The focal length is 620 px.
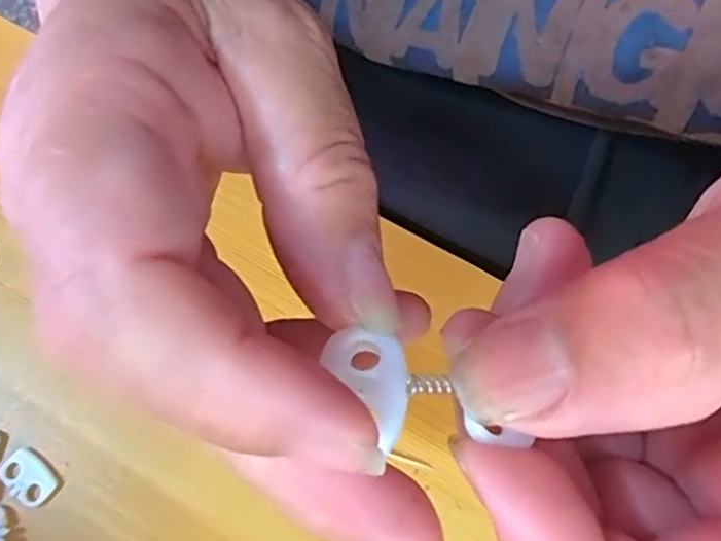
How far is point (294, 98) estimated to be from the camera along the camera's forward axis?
0.105 m

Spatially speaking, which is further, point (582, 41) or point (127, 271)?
point (582, 41)

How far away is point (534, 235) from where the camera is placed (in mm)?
118

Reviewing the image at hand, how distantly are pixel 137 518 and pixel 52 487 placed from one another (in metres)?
0.029

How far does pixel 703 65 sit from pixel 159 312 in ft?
0.459

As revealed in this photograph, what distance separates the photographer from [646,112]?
0.162 metres

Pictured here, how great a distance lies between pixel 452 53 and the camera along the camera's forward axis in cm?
17.4

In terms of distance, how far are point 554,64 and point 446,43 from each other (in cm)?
3.0

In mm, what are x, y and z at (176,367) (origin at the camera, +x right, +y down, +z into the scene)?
(-22, 12, 72)

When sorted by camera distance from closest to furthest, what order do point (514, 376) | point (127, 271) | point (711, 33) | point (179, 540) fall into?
point (127, 271)
point (514, 376)
point (711, 33)
point (179, 540)

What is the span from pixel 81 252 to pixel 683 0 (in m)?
0.144

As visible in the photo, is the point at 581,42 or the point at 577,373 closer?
the point at 577,373

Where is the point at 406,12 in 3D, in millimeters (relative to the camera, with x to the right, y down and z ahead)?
(13, -74, 179)

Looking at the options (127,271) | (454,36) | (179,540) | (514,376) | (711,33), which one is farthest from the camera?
(179,540)

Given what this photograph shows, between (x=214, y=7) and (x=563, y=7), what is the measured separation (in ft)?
0.311

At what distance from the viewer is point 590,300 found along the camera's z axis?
0.090 m

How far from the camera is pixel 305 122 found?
10.4cm

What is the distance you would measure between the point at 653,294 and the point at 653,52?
9.3 cm

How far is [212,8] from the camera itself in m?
0.107

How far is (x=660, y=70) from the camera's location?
154 millimetres

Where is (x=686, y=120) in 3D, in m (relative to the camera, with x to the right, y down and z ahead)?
(0.080, -0.037, 0.159)

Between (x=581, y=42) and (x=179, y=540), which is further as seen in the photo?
(x=179, y=540)

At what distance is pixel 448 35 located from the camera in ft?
0.570
